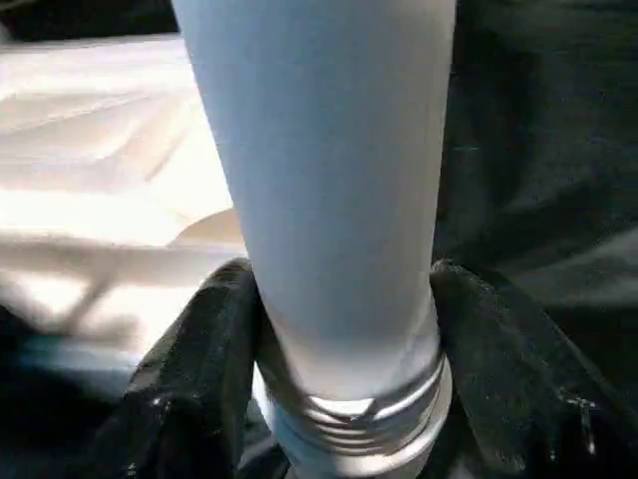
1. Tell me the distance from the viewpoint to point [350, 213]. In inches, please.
2.5 inches
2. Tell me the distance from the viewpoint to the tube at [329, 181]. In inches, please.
2.4 inches
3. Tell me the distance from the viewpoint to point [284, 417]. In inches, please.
3.8 inches
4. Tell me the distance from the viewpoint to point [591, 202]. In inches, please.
8.1 inches
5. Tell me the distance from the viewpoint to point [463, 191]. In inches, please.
8.9 inches
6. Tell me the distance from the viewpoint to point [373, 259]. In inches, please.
2.8 inches
